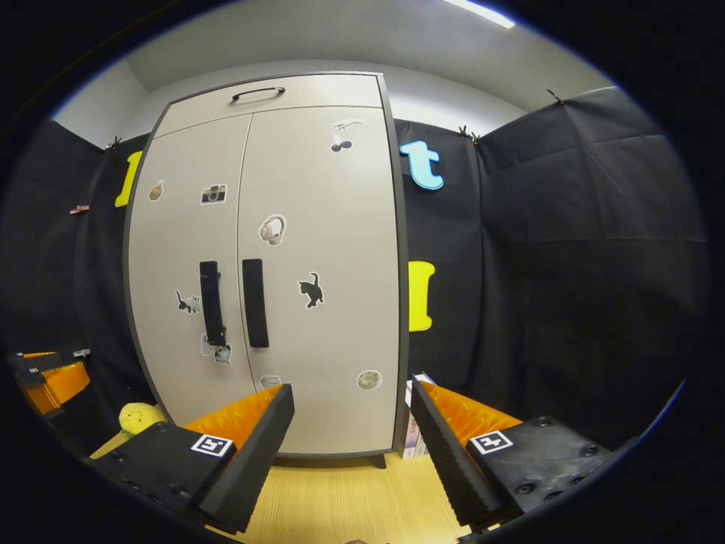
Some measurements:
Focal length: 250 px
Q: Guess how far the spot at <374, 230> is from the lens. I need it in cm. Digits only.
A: 23.8
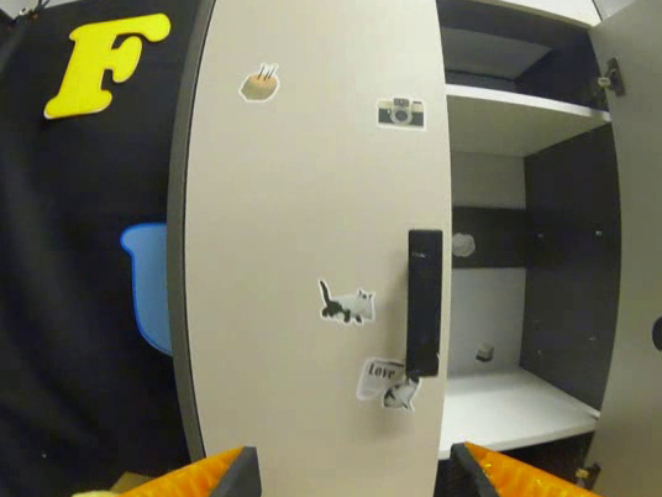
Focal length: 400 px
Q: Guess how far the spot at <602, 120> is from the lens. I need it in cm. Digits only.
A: 40.3
